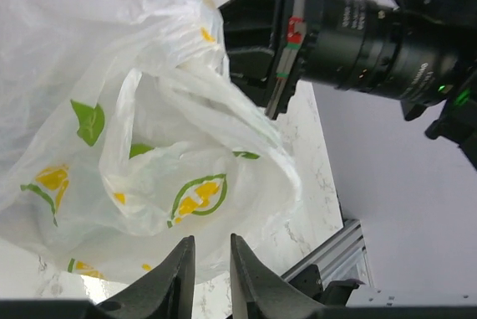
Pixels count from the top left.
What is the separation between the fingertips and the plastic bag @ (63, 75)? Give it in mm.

129 millimeters

